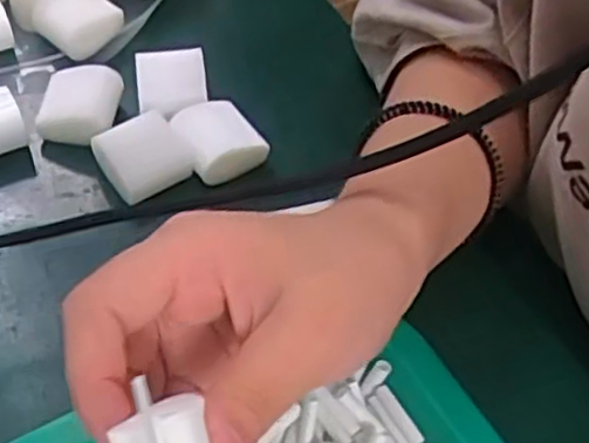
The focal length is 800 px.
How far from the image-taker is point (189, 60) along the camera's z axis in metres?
0.39

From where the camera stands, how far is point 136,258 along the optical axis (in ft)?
0.67

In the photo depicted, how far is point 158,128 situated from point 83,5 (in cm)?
9.2

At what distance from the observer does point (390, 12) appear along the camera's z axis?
1.180 ft

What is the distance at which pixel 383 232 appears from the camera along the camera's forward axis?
24.3 cm

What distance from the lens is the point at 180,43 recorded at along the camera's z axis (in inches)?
15.56

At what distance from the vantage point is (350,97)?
395 millimetres

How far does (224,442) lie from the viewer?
195 mm

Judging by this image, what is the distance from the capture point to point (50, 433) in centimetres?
26.0

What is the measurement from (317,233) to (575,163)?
9.9 centimetres

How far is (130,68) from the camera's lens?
1.341ft

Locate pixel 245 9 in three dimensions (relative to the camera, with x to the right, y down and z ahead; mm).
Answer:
(-27, -110, 420)

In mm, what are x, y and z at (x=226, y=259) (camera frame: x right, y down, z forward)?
(-18, 10, 208)

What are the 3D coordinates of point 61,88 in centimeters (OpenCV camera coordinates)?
(-11.3, -6.5, 37.5)
